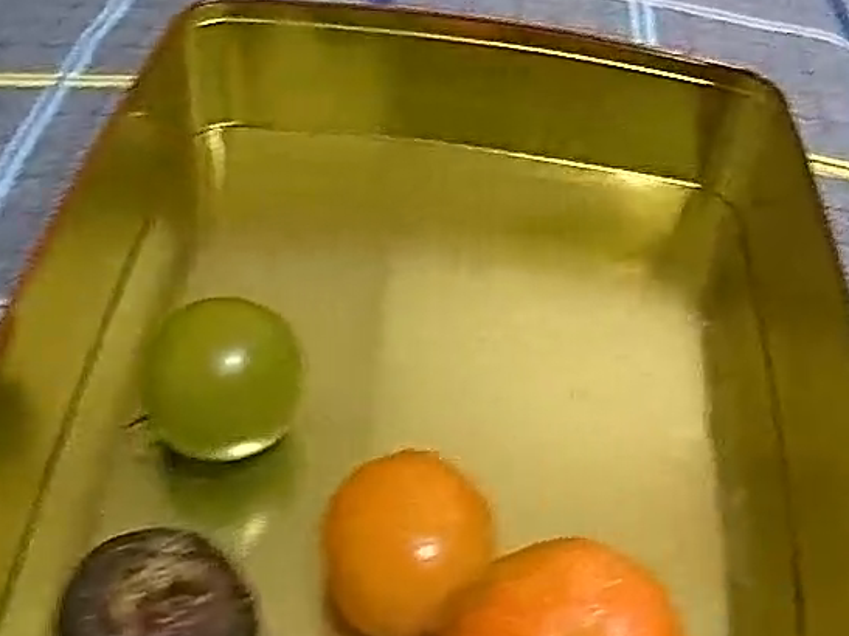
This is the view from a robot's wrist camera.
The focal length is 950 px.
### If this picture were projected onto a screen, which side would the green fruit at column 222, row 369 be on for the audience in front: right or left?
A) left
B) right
A

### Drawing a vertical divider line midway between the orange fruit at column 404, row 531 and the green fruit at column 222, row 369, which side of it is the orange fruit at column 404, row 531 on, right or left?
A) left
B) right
B

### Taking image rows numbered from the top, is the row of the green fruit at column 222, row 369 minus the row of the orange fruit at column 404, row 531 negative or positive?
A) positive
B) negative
B

